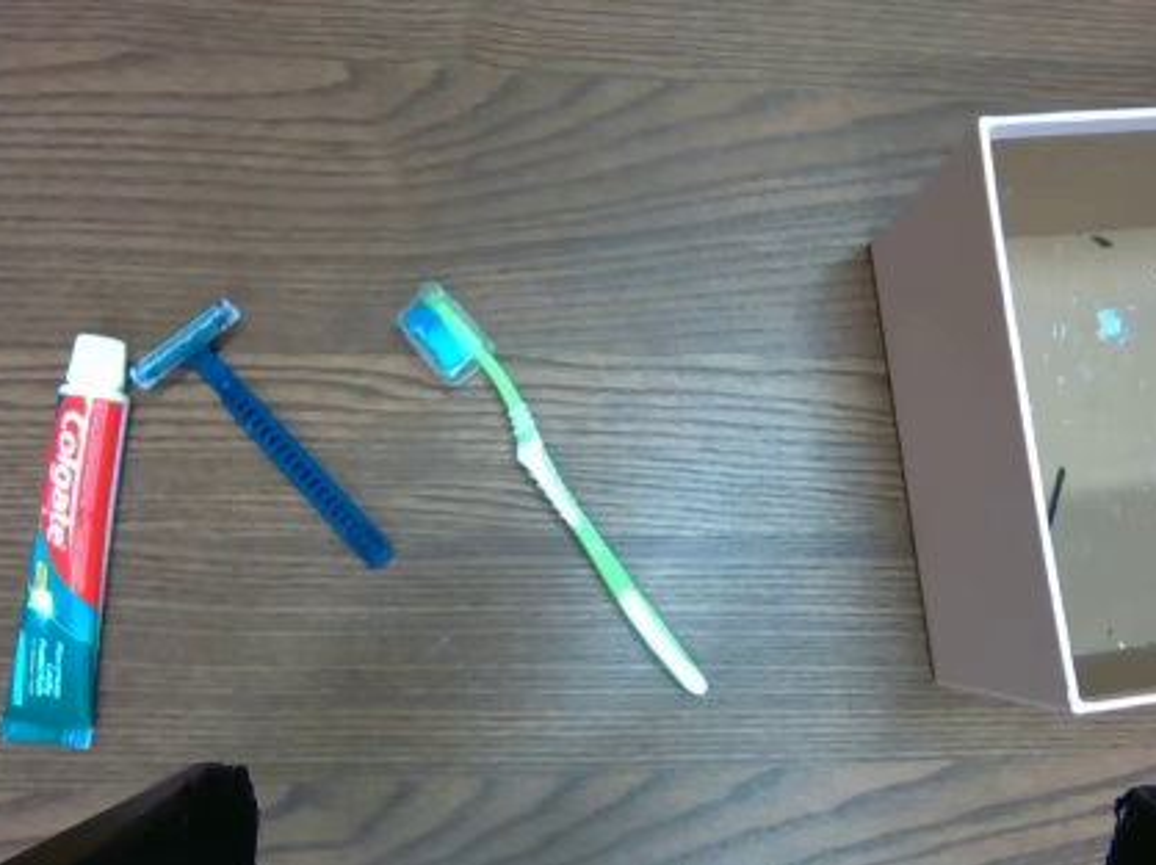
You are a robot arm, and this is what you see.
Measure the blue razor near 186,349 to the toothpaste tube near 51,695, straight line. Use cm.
13.0 cm
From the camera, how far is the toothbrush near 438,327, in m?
0.341 m
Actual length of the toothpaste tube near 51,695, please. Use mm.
145 mm
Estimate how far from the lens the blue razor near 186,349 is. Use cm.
32.5 cm
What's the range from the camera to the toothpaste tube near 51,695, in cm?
30.9 cm
